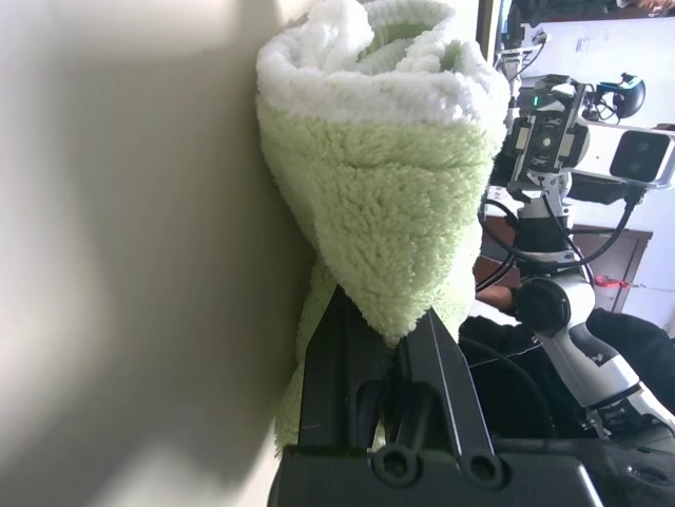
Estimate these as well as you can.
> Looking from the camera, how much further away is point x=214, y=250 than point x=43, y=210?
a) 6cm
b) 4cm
b) 4cm
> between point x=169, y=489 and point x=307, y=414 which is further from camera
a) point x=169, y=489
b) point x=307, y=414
a) point x=169, y=489
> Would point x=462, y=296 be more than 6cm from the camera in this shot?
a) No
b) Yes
b) Yes
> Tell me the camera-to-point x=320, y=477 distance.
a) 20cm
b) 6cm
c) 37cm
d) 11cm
b) 6cm
